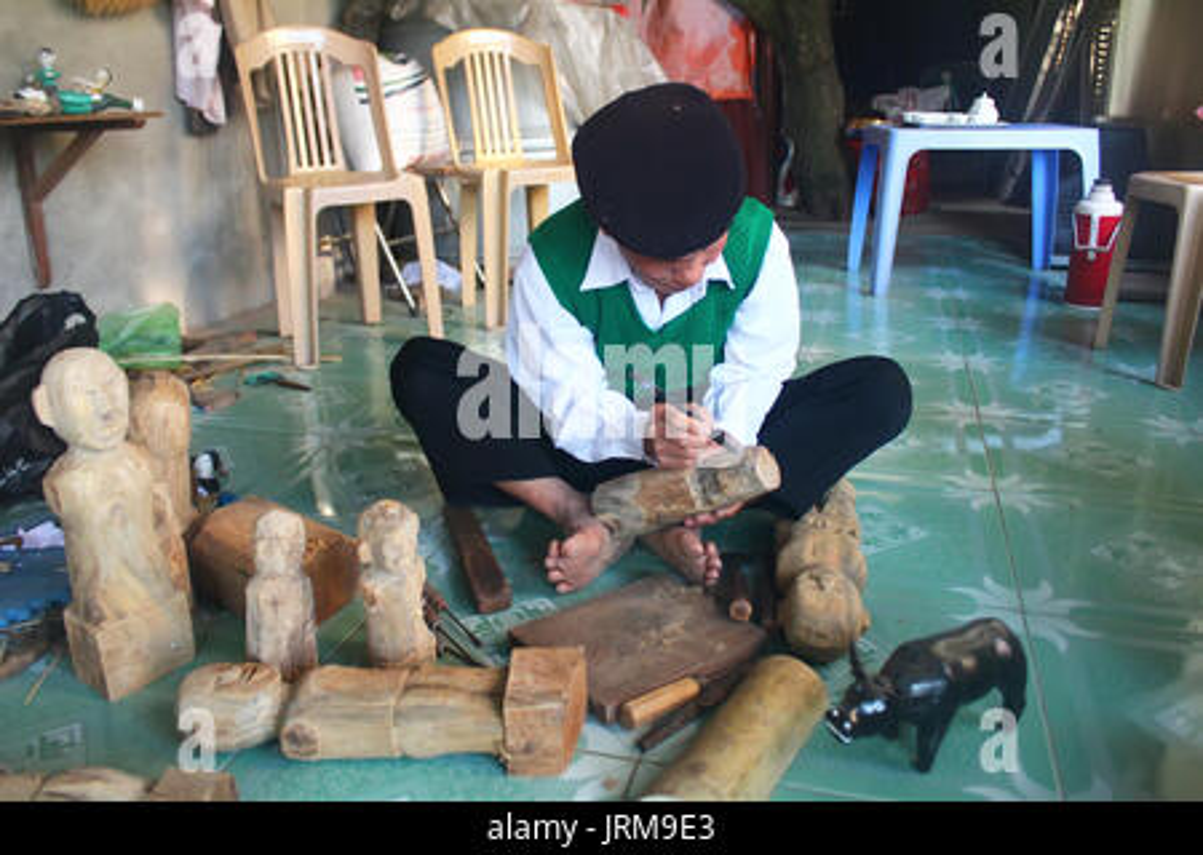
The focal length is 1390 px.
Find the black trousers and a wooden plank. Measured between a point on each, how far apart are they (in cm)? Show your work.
Black trousers: at (792, 428), depth ≈ 206.9 cm
Wooden plank: at (645, 639), depth ≈ 184.1 cm
Offset across the image ≈ 35.9 cm
Depth offset = 206.9 − 184.1 = 22.8 cm
Straight-line distance = √(offset across the image² + depth offset²) = √(35.9² + 22.8²) = 42.5 cm
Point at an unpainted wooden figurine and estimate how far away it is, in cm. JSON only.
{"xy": [113, 530], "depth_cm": 171.9}
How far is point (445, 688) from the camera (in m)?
1.643
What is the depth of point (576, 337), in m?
1.990
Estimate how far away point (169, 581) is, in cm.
179.7
